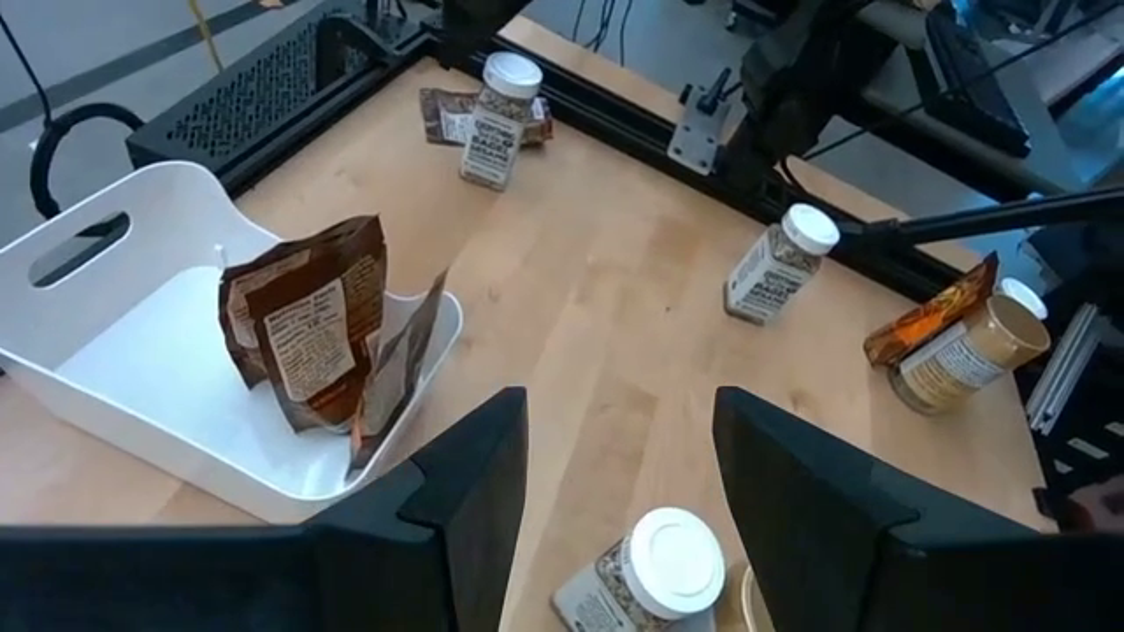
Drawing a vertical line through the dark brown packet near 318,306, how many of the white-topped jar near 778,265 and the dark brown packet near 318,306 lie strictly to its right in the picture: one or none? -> one
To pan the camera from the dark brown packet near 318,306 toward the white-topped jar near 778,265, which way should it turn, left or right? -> right
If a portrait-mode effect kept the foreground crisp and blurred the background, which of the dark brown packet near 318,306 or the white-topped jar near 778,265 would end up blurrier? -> the white-topped jar
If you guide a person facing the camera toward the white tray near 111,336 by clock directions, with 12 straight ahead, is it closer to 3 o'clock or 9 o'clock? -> 3 o'clock
